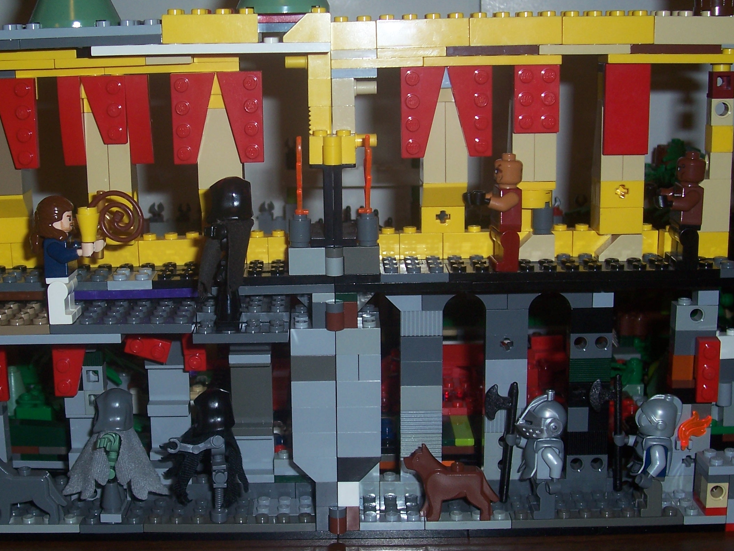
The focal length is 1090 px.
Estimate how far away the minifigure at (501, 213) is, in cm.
38.6
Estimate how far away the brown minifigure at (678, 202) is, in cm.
38.6
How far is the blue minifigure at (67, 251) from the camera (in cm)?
37.5
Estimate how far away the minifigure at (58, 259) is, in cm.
37.5
